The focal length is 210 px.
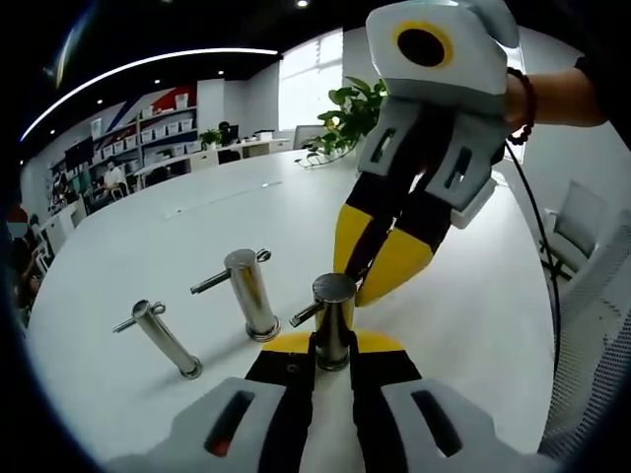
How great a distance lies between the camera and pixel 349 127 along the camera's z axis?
666 millimetres

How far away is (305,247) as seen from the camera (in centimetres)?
24.3

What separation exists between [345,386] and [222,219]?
0.308 meters

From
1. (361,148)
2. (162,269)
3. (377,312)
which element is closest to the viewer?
(377,312)

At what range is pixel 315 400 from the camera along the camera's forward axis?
96 millimetres

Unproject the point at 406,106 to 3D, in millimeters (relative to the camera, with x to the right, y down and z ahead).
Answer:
(49, -83, 104)

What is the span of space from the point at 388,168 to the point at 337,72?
3610 mm

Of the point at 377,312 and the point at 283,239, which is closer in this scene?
the point at 377,312

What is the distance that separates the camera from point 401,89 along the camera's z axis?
9.7cm

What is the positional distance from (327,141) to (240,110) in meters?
5.681

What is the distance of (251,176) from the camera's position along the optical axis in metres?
0.582

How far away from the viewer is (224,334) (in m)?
0.133

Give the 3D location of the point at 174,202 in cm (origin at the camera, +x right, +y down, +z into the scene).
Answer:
(-39.0, -9.5, 41.8)

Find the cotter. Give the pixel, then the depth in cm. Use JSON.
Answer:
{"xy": [305, 316], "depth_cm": 8.9}

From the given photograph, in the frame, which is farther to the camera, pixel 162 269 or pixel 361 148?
pixel 361 148

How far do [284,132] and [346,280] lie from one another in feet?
14.544

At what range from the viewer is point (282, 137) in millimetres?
3917

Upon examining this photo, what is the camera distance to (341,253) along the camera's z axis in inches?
4.52
